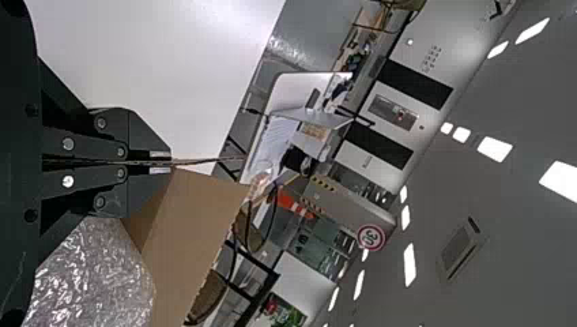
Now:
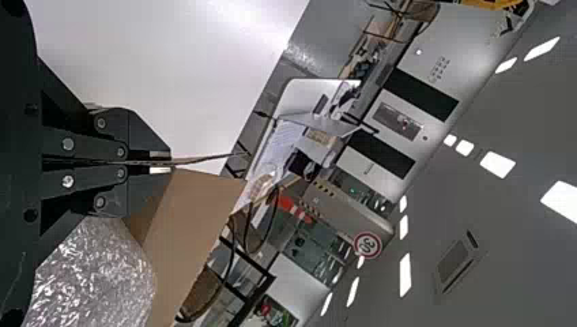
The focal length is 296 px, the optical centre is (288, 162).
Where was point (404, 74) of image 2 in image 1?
[397, 64]
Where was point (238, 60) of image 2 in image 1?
[220, 55]
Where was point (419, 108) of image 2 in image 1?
[414, 98]
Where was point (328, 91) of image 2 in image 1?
[319, 85]
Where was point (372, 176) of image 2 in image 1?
[371, 169]
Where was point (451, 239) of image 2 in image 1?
[453, 226]
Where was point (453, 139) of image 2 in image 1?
[450, 127]
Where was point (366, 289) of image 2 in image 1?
[372, 281]
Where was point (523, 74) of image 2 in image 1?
[515, 57]
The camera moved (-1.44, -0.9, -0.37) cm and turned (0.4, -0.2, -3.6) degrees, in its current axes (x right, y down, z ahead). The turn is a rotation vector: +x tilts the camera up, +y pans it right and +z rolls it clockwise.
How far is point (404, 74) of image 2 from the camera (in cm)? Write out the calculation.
Match in image 1: (397, 64)
Lens distortion: small
Corrected for the turn = (397, 64) rotated by (-0.4, 0.2, 3.6) degrees = (404, 73)
Shift in y = 73 − 74 = -1 px, too small to triangulate
Estimated depth ≈ 968.8 cm
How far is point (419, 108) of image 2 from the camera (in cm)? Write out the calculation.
Match in image 1: (414, 98)
Lens distortion: small
Corrected for the turn = (414, 98) rotated by (-0.4, 0.2, 3.6) degrees = (419, 108)
Shift in x = 419 − 419 = 0 px, too small to triangulate
Estimated depth ≈ 967.5 cm
